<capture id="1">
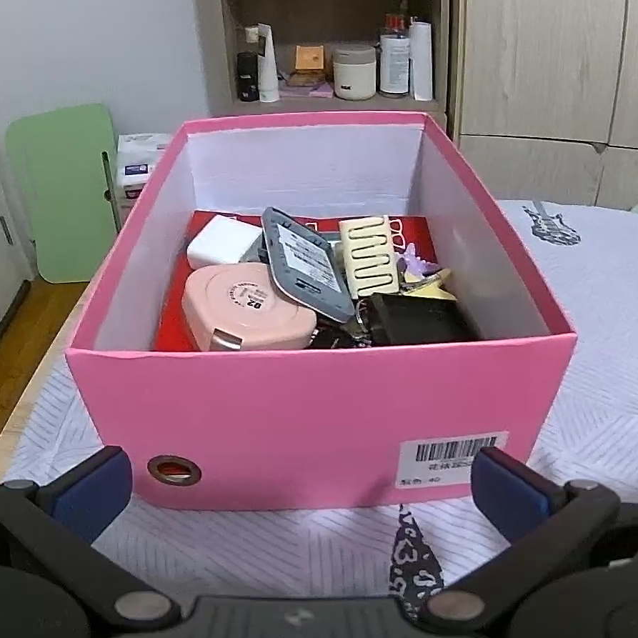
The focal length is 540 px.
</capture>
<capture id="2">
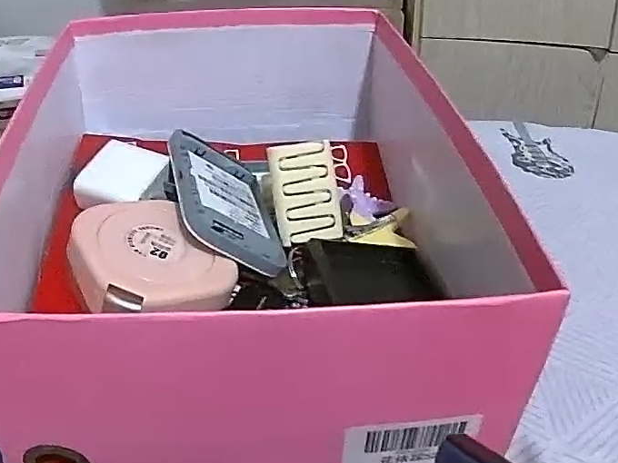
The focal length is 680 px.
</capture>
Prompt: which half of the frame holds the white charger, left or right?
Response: left

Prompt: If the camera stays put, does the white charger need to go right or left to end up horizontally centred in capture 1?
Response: right

